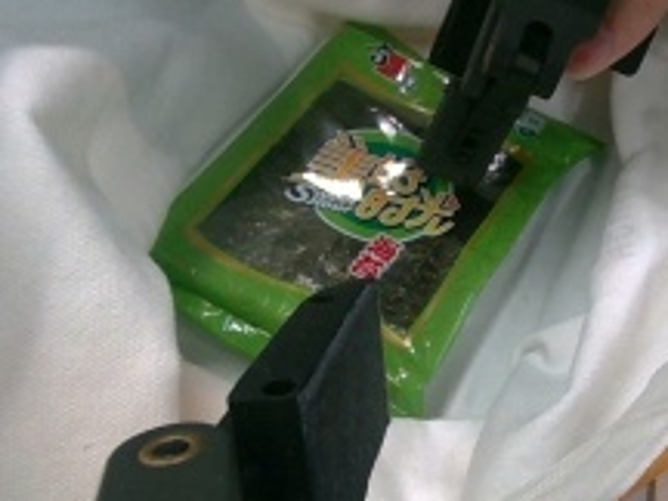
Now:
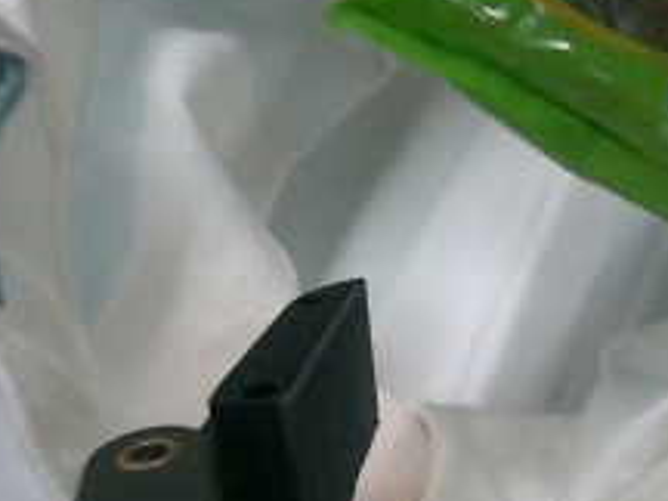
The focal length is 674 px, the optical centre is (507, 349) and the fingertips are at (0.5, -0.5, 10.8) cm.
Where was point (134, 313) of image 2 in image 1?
out of view
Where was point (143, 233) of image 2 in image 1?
out of view
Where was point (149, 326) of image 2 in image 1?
[5, 362]
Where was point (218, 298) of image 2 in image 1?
[79, 328]
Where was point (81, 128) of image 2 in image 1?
out of view
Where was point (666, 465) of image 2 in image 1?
[561, 466]
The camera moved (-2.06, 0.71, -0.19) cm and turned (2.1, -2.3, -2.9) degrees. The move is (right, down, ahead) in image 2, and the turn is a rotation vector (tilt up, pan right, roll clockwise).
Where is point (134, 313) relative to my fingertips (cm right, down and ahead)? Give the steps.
Same point in image 1: out of view, so can't triangulate
Estimated depth ≈ 13.5 cm
Right of the camera = (x − centre x) × depth / focal length = (134 − 507) × 13.5 / 674 = -7.5 cm
Down from the camera = (y − centre y) × depth / focal length = (313 − 349) × 13.5 / 674 = -0.7 cm
Offset = (right, down, depth) − fingertips = (-7.5, -0.7, 13.5) − (0.5, -0.5, 10.8) = (-8.0, -0.2, 2.7) cm
Would the fingertips close on that exact spot? no
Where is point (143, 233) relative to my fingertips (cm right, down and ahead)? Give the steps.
Same point in image 1: out of view, so can't triangulate
Estimated depth ≈ 13.8 cm
Right of the camera = (x − centre x) × depth / focal length = (143 − 507) × 13.8 / 674 = -7.5 cm
Down from the camera = (y − centre y) × depth / focal length = (233 − 349) × 13.8 / 674 = -2.4 cm
Offset = (right, down, depth) − fingertips = (-7.5, -2.4, 13.8) − (0.5, -0.5, 10.8) = (-8.0, -1.9, 3.0) cm
Would the fingertips close on that exact spot? no
